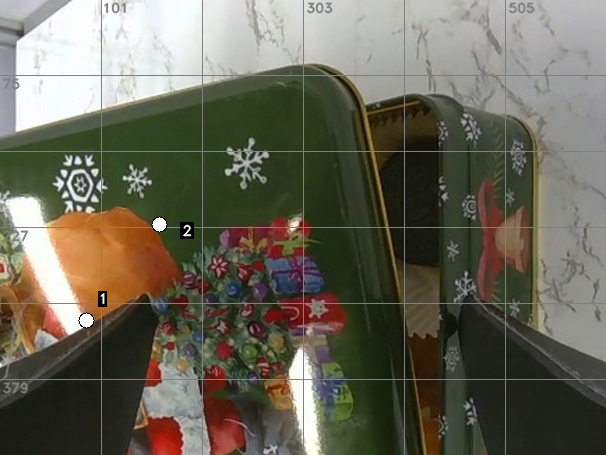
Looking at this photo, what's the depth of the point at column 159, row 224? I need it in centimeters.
It's 15.0 centimeters away.
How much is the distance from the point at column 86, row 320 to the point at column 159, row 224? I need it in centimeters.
They're about 4.2 centimeters apart.
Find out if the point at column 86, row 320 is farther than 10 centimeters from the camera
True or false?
true
